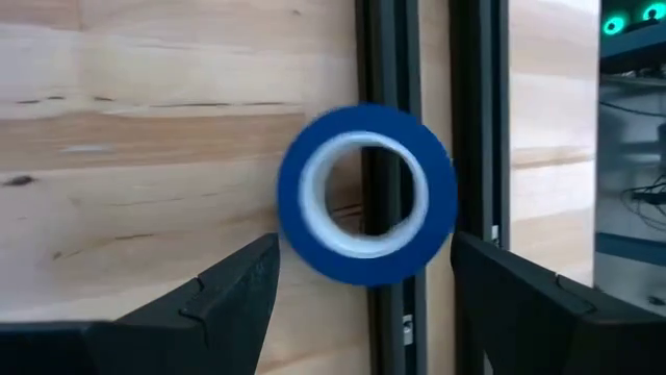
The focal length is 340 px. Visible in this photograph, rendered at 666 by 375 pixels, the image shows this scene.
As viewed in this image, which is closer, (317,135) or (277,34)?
(317,135)

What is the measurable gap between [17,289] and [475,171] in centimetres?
19.5

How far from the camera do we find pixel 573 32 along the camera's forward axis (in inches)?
8.95

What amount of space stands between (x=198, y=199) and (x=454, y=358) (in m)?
0.16

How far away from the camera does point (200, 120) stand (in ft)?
0.44

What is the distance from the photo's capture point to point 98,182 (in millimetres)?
119

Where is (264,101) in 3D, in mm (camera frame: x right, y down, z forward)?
(-32, -36, 144)

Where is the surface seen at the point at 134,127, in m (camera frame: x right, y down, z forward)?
(-0.076, -0.022, 0.123)

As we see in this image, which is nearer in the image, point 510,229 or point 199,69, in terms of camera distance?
point 199,69

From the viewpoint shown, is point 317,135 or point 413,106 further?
point 413,106

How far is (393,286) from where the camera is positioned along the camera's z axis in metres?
0.16

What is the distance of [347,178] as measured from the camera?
6.14 inches

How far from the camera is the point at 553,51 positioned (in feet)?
0.71

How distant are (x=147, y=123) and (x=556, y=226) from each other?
0.24m

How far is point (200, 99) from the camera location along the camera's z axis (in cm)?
13.3

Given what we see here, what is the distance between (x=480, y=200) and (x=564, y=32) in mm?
141

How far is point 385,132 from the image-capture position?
0.384 feet

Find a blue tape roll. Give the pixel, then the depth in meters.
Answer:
[366,195], 0.158 meters
